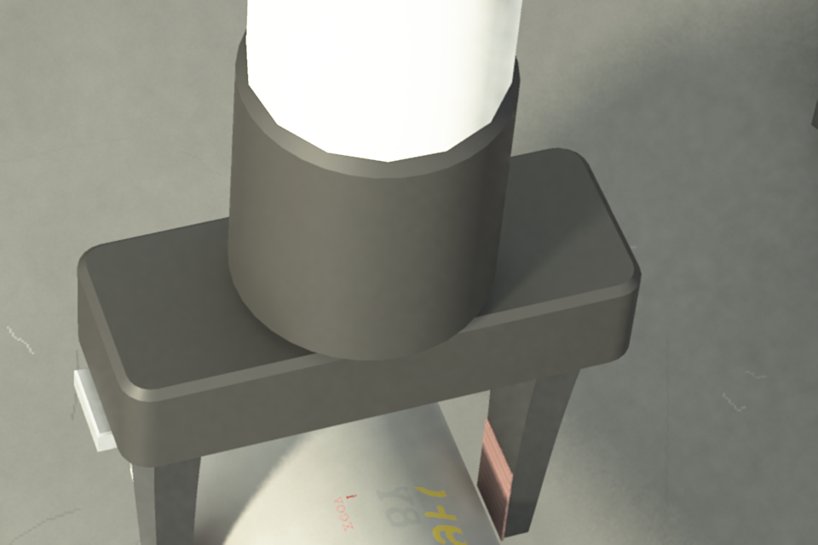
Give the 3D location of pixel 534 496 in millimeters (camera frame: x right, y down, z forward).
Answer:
(29, 52, 815)

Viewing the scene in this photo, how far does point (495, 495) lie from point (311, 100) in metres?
0.176

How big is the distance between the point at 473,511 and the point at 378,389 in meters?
0.079

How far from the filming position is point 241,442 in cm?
73.7

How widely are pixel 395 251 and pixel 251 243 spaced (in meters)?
0.034

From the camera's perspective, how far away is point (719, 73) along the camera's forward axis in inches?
39.95

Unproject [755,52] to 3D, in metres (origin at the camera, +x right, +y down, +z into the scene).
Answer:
(0.100, -0.063, 1.017)

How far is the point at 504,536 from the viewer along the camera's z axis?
32.41 inches

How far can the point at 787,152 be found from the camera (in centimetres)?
100.5

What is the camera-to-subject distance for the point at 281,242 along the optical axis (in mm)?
703

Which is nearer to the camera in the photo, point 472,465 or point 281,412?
point 281,412

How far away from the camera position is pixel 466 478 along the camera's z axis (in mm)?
821

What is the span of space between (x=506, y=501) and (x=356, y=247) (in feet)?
0.444

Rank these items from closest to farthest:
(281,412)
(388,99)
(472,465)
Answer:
1. (388,99)
2. (281,412)
3. (472,465)

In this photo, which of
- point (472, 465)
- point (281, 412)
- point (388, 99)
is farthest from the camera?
point (472, 465)

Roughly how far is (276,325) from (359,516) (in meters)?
0.081

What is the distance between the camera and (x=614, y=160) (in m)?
1.005

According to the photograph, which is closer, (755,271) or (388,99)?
(388,99)

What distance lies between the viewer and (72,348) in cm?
98.5

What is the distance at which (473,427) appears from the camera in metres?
0.975

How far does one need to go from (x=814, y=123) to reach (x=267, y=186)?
13.44 inches

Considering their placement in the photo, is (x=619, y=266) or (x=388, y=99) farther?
(x=619, y=266)

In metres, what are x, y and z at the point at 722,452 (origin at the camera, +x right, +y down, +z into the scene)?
(0.086, 0.050, 0.972)
